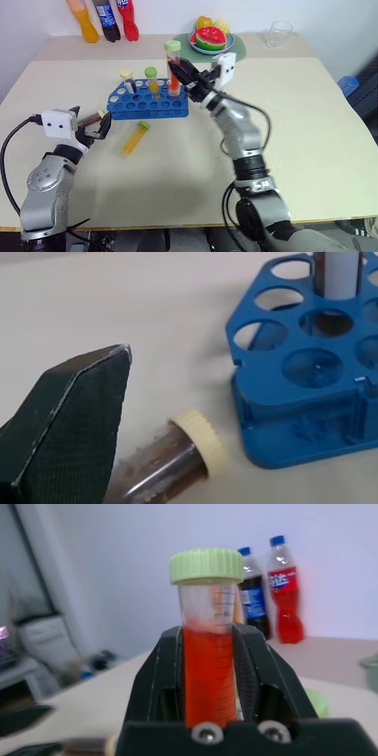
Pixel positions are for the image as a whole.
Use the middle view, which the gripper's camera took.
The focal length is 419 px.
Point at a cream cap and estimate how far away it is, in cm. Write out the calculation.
Pixel: (202, 442)
Edges: (185, 412), (221, 468)
Span in pixels = √((221 - 185)² + (468 - 412)²) = 67 px
Real span ≈ 3.0 cm
Distance from the camera = focal length · real span / span in pixels = 419 · 3.0 / 67 = 18.8 cm
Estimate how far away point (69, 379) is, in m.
0.072
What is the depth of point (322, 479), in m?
0.195
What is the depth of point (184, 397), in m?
0.247
